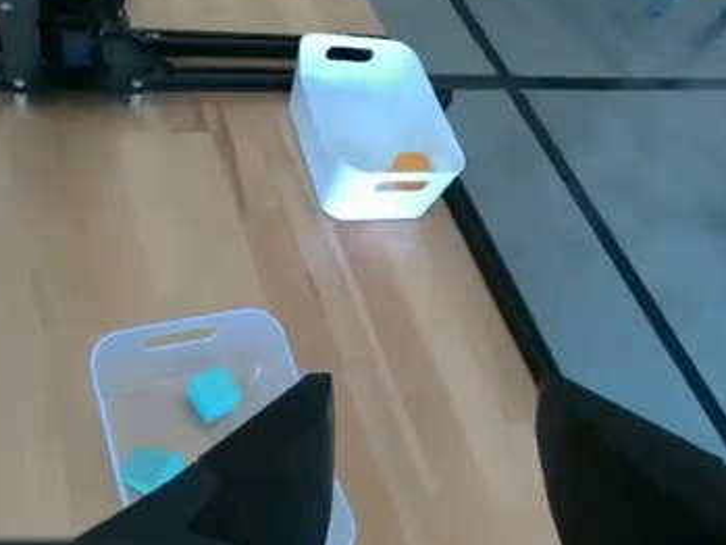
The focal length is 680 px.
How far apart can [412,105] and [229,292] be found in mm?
309

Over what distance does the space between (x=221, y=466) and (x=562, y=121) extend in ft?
8.559

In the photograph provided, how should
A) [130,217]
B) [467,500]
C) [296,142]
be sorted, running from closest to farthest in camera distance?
1. [467,500]
2. [130,217]
3. [296,142]

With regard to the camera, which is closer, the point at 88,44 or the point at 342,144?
the point at 88,44

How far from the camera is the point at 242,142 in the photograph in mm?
716

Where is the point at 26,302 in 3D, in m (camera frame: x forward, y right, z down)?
(0.539, -0.272, 0.025)

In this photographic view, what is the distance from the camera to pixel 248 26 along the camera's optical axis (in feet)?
2.696

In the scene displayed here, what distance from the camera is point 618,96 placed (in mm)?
2733

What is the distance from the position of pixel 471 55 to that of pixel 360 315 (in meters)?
2.153

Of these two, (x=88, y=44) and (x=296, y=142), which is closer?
(x=88, y=44)

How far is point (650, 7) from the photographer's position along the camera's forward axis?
3.286 metres

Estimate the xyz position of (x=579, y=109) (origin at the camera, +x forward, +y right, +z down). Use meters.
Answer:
(2.586, 0.826, -0.621)

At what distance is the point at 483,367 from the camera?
656 millimetres

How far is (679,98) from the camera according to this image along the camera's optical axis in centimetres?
290.1

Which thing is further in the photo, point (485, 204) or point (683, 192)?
point (683, 192)

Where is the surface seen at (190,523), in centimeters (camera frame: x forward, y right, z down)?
(6.1, -1.6, 2.3)

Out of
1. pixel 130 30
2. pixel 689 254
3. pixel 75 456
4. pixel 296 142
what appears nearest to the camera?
pixel 75 456

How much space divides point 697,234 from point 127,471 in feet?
7.780

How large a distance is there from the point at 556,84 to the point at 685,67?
0.867 metres

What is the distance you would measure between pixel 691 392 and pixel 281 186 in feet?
5.560

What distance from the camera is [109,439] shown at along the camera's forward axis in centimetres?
49.2

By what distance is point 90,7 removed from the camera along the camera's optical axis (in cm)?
62.2

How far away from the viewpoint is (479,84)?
2465 millimetres
